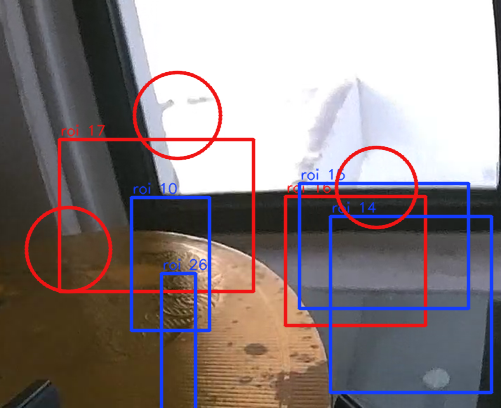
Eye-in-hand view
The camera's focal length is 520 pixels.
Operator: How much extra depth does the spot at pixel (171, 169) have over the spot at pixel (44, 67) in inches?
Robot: 4.1in.
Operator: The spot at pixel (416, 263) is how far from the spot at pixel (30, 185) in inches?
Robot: 16.3in.
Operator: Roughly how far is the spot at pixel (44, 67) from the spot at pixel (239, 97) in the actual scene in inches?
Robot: 8.8in.
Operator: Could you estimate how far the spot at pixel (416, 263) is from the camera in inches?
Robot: 18.6in.
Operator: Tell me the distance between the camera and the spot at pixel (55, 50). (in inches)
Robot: 22.1in.
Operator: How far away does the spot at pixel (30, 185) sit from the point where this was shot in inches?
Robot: 21.8in.
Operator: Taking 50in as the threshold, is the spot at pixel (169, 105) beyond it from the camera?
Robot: No.
